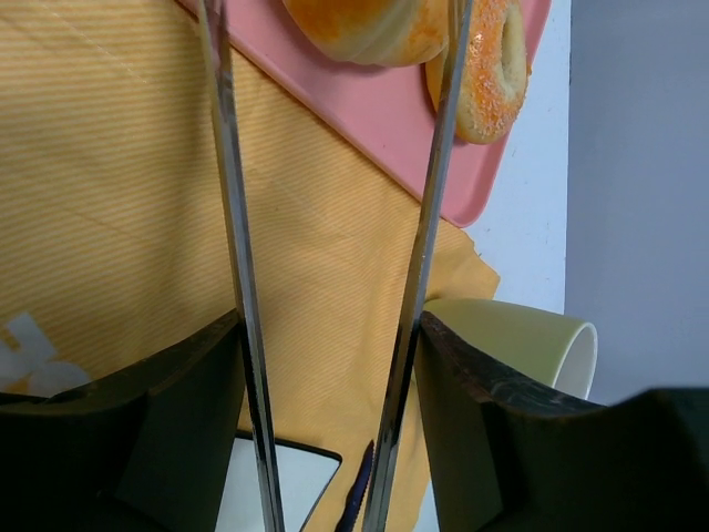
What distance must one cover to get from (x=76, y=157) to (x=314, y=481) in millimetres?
183

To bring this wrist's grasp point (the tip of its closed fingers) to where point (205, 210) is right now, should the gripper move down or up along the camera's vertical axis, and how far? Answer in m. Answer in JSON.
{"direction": "up", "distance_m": 0.040}

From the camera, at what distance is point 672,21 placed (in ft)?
1.33

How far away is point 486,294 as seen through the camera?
1.195 feet

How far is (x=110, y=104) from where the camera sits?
0.14 m

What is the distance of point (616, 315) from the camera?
56.5 cm

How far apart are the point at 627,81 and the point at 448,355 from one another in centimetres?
49.0

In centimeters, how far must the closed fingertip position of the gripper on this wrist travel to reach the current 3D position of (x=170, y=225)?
7.0

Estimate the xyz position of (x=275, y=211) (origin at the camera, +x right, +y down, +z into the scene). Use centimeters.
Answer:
(-3.2, -2.6, 19.4)

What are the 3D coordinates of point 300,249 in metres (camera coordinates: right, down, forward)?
(-0.022, -0.010, 0.209)

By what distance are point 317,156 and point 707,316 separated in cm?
54.1

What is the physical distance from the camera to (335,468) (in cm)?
22.6

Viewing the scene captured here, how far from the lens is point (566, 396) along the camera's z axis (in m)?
0.08

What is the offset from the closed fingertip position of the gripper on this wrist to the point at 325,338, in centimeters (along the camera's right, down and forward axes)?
(-0.6, 2.0, 8.4)

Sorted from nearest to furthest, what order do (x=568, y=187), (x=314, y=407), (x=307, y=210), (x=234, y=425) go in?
1. (x=234, y=425)
2. (x=307, y=210)
3. (x=314, y=407)
4. (x=568, y=187)

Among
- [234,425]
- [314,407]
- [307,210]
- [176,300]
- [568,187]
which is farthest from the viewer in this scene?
[568,187]

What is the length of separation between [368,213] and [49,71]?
15.2 centimetres

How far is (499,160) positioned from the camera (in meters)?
0.32

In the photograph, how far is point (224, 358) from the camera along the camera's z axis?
0.375ft

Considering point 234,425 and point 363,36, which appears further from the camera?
point 363,36

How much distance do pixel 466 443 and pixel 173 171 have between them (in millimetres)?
134

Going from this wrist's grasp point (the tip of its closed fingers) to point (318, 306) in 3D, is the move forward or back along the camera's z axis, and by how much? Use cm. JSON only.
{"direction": "forward", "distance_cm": 7.5}

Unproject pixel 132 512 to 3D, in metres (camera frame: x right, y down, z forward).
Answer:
(-0.036, 0.040, 0.072)

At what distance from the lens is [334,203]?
0.22 meters

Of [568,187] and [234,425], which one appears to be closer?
[234,425]

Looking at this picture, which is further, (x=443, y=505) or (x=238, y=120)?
(x=238, y=120)

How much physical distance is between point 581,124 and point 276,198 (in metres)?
0.44
